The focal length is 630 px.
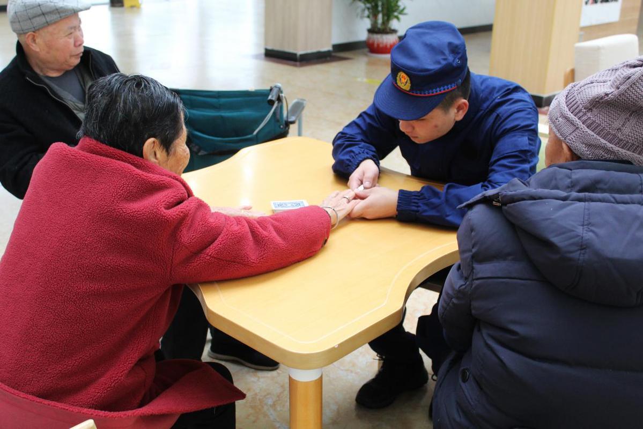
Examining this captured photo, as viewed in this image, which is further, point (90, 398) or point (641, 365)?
point (90, 398)

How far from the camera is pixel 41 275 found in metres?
1.29

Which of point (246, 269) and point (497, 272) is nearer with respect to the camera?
point (497, 272)

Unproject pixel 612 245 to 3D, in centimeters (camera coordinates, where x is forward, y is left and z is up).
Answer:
(103, -47, -5)

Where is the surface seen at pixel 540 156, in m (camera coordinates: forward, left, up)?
(2.28, -0.79, 0.21)

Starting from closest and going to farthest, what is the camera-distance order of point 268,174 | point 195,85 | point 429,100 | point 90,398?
point 90,398, point 429,100, point 268,174, point 195,85

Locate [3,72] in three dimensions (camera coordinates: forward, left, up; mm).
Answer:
(2297, 1160, 519)

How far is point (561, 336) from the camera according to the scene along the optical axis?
3.65 ft

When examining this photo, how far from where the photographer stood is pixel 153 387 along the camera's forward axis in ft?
4.94

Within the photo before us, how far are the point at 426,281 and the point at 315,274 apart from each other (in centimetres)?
64

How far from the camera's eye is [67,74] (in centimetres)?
246

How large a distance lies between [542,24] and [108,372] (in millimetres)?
5137

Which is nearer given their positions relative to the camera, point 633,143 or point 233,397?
point 633,143

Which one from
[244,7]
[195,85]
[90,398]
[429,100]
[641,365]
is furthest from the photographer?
[244,7]

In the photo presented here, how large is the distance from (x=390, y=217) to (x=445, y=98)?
0.38m

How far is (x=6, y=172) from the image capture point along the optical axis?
227cm

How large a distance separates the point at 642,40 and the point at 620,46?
20.4ft

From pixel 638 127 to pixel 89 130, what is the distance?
3.68ft

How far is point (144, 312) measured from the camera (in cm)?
140

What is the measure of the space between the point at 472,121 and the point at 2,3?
1177 cm

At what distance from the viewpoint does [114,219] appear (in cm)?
128

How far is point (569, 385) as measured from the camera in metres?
1.12

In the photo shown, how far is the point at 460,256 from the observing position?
1.26 m
